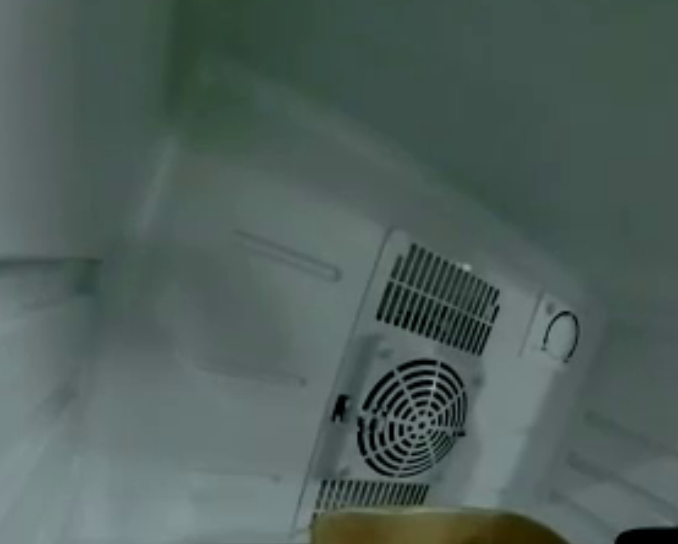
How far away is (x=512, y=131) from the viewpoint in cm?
14.4

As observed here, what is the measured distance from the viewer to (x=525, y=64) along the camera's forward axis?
0.108 m

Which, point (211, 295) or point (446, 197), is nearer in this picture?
point (211, 295)

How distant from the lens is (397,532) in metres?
0.116

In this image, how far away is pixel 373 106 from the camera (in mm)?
169

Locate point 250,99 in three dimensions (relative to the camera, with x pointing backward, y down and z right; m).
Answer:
(-0.171, -0.077, -0.040)

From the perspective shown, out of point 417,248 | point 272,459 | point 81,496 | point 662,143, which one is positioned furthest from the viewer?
point 417,248

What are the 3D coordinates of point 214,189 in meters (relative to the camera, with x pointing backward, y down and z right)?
(-0.169, -0.037, -0.054)

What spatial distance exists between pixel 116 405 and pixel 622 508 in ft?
1.135

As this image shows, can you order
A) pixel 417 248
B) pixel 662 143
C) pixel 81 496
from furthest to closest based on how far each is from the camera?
pixel 417 248 → pixel 81 496 → pixel 662 143

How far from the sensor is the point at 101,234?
140 millimetres

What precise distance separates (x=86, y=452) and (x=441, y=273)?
20.6cm

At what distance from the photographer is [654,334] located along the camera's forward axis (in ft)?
0.762

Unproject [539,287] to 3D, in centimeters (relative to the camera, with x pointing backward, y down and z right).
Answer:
(-24.8, 0.5, 14.4)

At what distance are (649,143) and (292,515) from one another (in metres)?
0.252

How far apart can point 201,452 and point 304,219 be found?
0.411 ft

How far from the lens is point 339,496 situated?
20.0cm

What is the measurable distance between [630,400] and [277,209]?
29.2 centimetres

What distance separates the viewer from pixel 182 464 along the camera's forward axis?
0.544 ft

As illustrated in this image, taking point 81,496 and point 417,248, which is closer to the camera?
point 81,496

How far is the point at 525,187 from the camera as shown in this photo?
0.180 meters

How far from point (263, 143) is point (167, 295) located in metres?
0.078

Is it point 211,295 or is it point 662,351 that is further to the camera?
point 662,351
